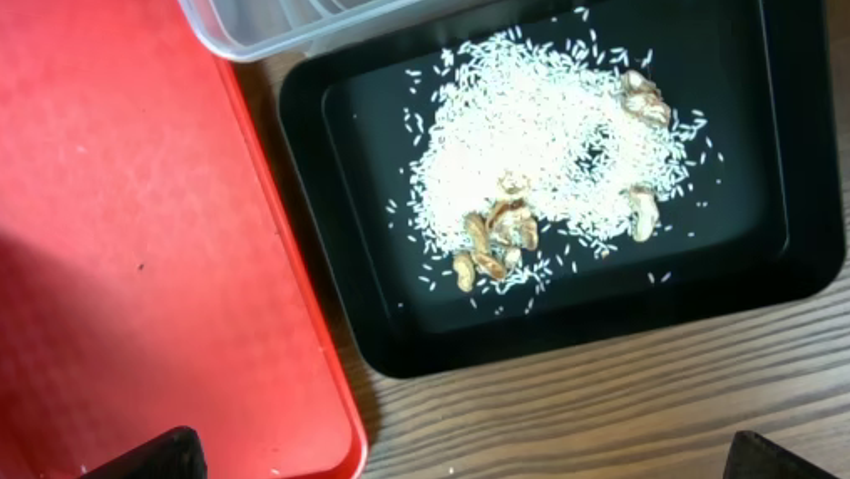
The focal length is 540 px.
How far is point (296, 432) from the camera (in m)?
0.385
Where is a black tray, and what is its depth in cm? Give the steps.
Location: (733, 34)
Endpoints: (311, 213), (831, 105)
Span in pixels = √((831 − 311)² + (213 − 105)²) = 531 px
Physical span ≈ 27.6 cm
Depth = focal length × physical span ÷ span in pixels = 540 × 27.6 ÷ 531 = 28.1 cm
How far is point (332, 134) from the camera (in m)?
0.324
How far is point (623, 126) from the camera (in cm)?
30.3
